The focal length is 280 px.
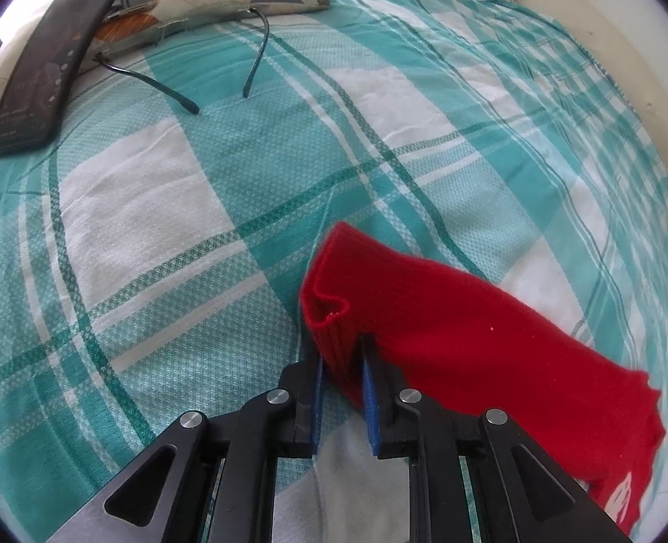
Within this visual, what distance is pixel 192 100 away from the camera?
12.3cm

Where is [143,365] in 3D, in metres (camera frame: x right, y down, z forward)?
(-0.068, 0.033, 0.081)

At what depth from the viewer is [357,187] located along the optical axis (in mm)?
134

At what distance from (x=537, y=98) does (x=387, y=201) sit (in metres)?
0.392

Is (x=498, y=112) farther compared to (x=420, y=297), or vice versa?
(x=498, y=112)

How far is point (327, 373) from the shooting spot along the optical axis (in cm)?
10.0

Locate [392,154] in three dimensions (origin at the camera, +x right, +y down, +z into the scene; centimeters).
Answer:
(3.3, -6.5, 14.7)

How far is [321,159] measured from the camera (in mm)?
133

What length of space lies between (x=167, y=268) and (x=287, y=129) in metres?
0.091

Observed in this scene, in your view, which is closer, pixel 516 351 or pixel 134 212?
pixel 134 212

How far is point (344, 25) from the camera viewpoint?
0.657 feet

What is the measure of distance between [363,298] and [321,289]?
1.7 centimetres

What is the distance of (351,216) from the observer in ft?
0.419

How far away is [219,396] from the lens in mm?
88

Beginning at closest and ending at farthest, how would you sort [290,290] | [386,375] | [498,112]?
[386,375], [290,290], [498,112]

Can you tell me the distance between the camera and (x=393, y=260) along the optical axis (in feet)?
0.395

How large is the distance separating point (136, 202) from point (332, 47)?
18.7 cm

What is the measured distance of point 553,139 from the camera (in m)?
0.239

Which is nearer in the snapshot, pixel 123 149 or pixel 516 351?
pixel 123 149

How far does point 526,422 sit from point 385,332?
107 mm

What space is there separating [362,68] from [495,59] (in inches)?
12.28

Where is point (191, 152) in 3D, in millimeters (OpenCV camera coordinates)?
(-67, -56, 113)

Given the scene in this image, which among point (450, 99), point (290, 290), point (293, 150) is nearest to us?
point (290, 290)
